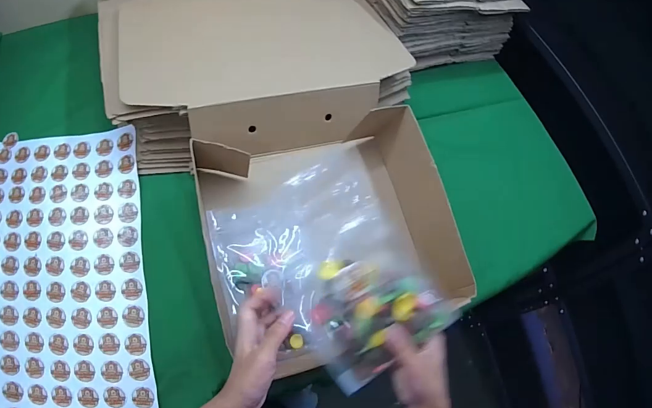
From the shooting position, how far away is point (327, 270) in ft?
1.221

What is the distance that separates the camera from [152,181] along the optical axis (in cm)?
51.4

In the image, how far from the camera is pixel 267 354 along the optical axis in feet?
1.004

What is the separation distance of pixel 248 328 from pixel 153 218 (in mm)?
254

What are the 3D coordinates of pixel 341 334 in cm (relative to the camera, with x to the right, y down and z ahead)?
(1.9, 13.0, 36.5)

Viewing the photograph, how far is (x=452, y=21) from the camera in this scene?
70.0 centimetres

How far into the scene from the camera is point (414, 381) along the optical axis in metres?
0.352

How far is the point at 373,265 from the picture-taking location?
14.77 inches

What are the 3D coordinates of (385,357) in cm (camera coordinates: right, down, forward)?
(6.5, 15.5, 36.0)

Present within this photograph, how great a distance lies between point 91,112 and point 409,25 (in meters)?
0.600

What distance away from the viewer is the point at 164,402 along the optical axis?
1.366ft

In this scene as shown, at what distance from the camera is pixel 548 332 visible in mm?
1487

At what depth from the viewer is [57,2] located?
1.824 ft

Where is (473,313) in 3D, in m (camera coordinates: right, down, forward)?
(0.572, 0.427, 1.332)
